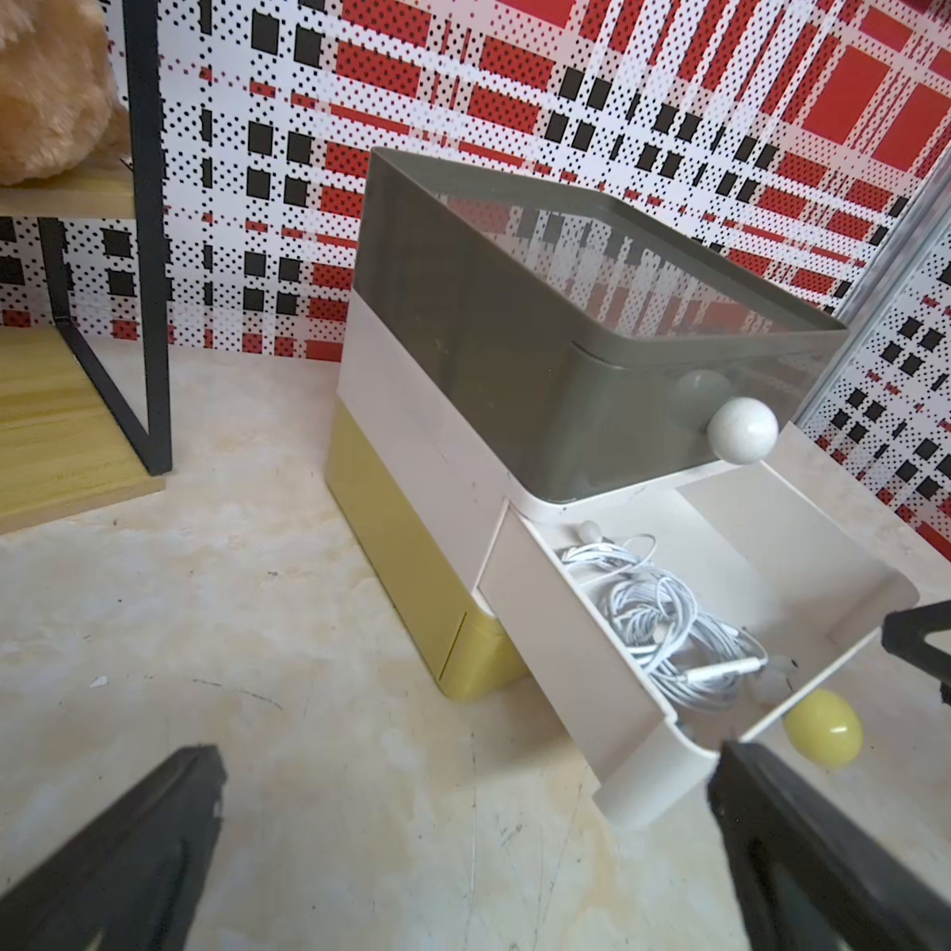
Q: lateral offset of the white knob at pixel 740,430 from the end effector's fingertips. 12.0 centimeters to the right
Q: lateral offset of the drawer at pixel 772,566 from the end effector's fingertips. 19.1 centimeters to the right
Q: lateral offset of the yellow knob at pixel 825,731 from the end effector's fingertips. 14.8 centimeters to the right
How far ahead of the fingertips, along the gripper's axis, is the white knob at pixel 740,430? 15.4 centimeters
how much further does the gripper need to advance to be level with the yellow knob at pixel 825,731 8.9 centimeters
How far must the jaws travel forward to reach the level of the drawer at pixel 772,566? 21.0 centimeters
